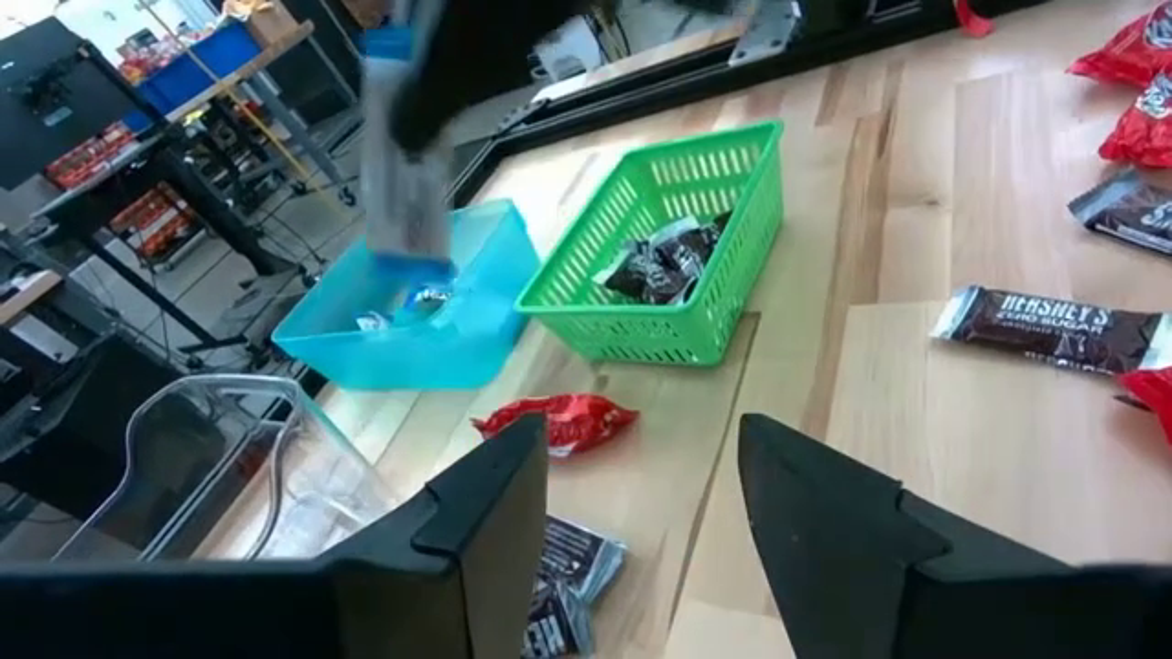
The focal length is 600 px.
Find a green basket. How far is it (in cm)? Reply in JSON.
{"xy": [705, 174], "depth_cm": 37.7}
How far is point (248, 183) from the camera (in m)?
4.067
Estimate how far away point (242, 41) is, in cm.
351.6
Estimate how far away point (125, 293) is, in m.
3.333
